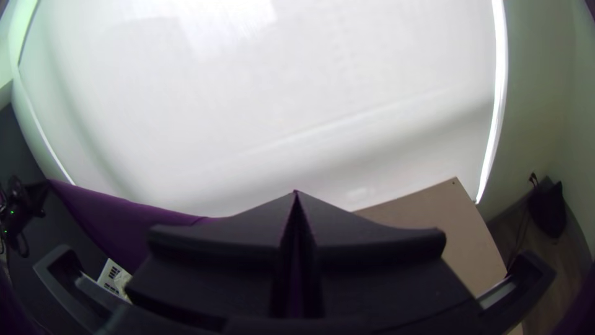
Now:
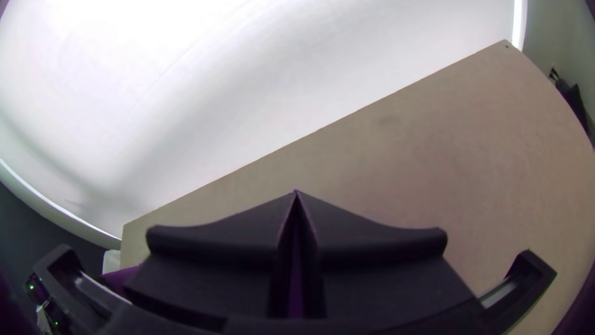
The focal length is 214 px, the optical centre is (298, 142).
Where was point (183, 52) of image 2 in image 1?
[262, 161]
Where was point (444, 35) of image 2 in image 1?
[413, 172]
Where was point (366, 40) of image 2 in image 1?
[361, 176]
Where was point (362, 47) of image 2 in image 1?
[358, 179]
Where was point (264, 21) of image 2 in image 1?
[310, 160]
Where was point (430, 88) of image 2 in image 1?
[388, 208]
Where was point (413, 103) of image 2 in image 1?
[376, 215]
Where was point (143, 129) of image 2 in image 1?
[215, 188]
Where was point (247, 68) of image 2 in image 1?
[294, 179]
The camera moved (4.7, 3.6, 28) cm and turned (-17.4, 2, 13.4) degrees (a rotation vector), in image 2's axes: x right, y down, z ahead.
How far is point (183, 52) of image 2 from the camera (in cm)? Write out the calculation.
Match in image 1: (262, 161)
Lens distortion: too large to triangulate
Depth by eye ≈ 24.9 cm
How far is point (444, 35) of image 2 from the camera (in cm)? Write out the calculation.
Match in image 1: (413, 172)
Lens distortion: too large to triangulate
Depth by eye ≈ 28.8 cm
